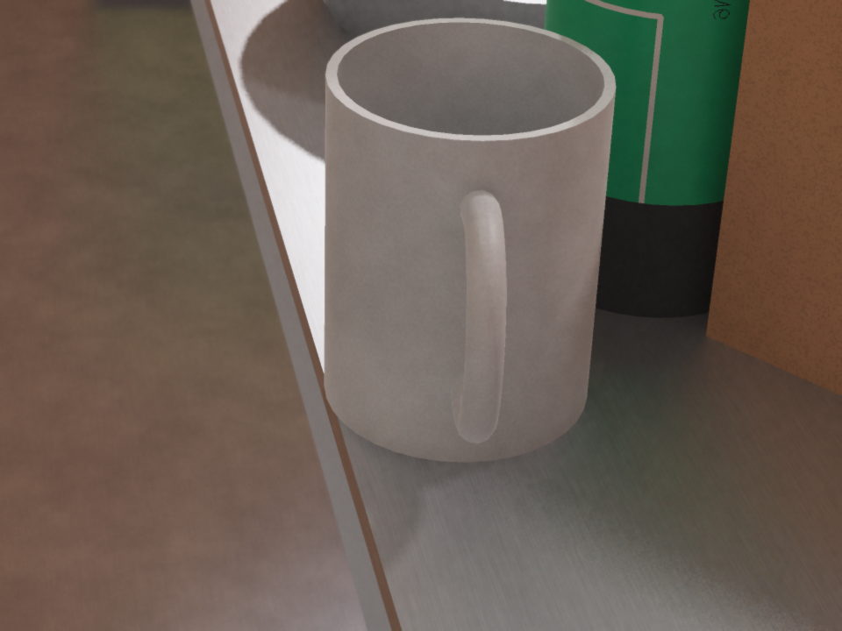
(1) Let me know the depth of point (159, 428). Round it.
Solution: 168 cm.
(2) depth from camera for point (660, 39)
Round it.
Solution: 54 cm.
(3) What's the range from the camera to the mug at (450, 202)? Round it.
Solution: 48 cm.
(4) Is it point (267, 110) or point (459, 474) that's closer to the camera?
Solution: Point (459, 474).
